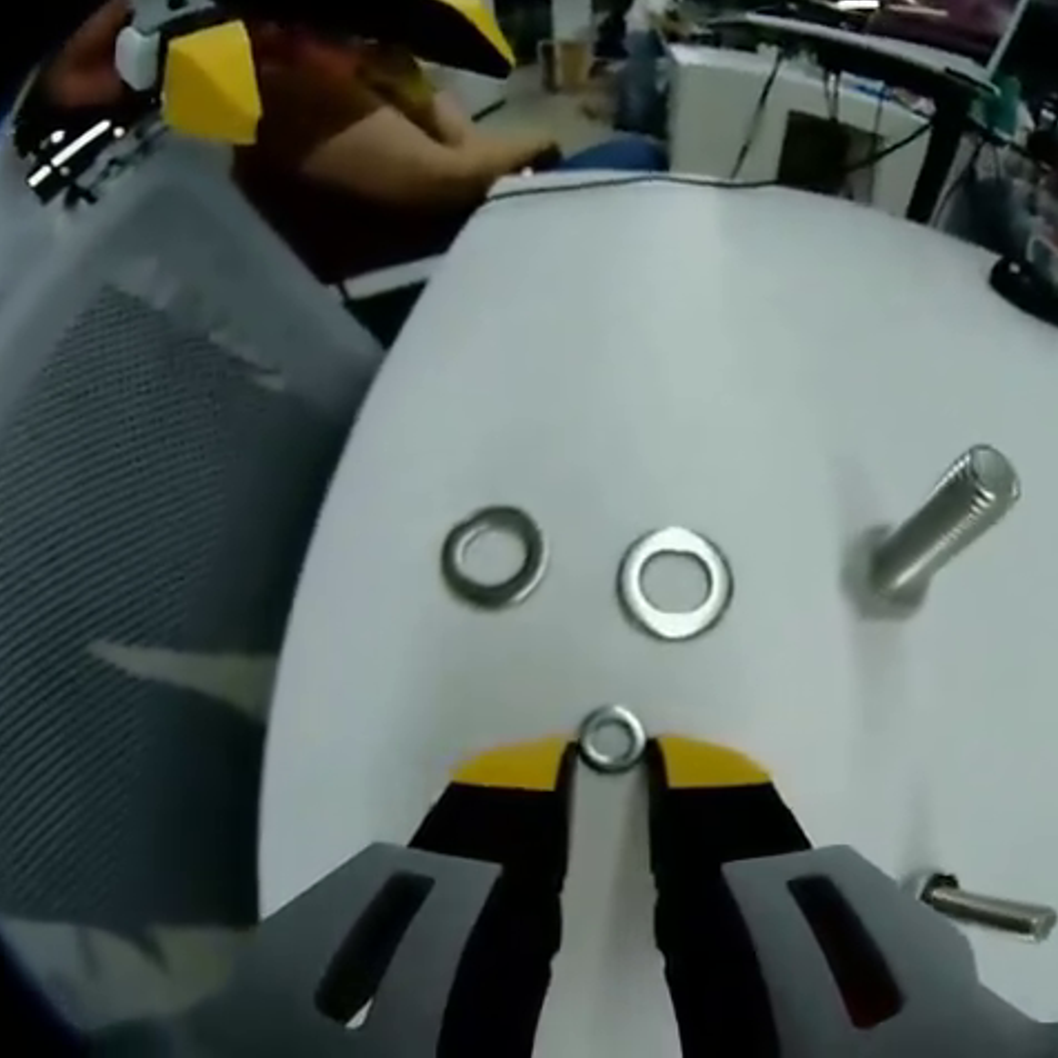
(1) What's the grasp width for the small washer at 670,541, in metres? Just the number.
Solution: 0.036
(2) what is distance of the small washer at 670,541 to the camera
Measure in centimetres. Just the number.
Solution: 15.0
